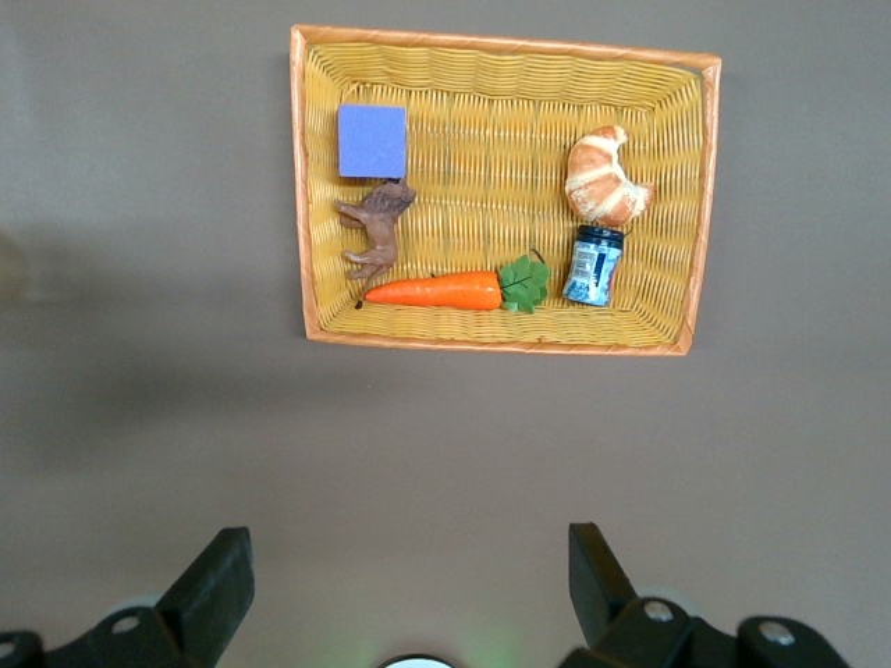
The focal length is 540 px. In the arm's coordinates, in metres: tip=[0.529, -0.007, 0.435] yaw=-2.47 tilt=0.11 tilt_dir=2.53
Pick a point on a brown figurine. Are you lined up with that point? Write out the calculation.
Brown figurine: pixel (391, 198)
Going straight down, the gripper lands at: (422, 307)
Offset right in the image ≈ -0.028 m
Offset up in the image ≈ 0.113 m
Image right, in the arm's axes = (cos(yaw), sin(yaw)) = (cos(-2.47), sin(-2.47)) = (-0.783, -0.622)
Image up, in the arm's axes = (-sin(yaw), cos(yaw)) = (0.622, -0.783)
Move = offset right × image right + offset up × image up = -0.028 × (-0.783, -0.622) + 0.113 × (0.622, -0.783) = (0.092, -0.071) m
New position = tip + move = (0.529, -0.007) + (0.092, -0.071) = (0.621, -0.078) m
Length of the move = √(0.092² + (-0.071)²) = 0.116 m
Lined up (within 0.02 m)? 0.116 ≥ 0.02, so no
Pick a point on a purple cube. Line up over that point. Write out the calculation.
Purple cube: pixel (369, 131)
Going straight down, the gripper lands at: (422, 307)
Offset right in the image ≈ -0.044 m
Offset up in the image ≈ 0.170 m
Image right, in the arm's axes = (cos(yaw), sin(yaw)) = (cos(-2.47), sin(-2.47)) = (-0.783, -0.622)
Image up, in the arm's axes = (-sin(yaw), cos(yaw)) = (0.622, -0.783)
Move = offset right × image right + offset up × image up = -0.044 × (-0.783, -0.622) + 0.170 × (0.622, -0.783) = (0.140, -0.106) m
New position = tip + move = (0.529, -0.007) + (0.140, -0.106) = (0.669, -0.113) m
Length of the move = √(0.140² + (-0.106)²) = 0.176 m
Lined up before moving (within 0.02 m)? 0.176 ≥ 0.02, so no
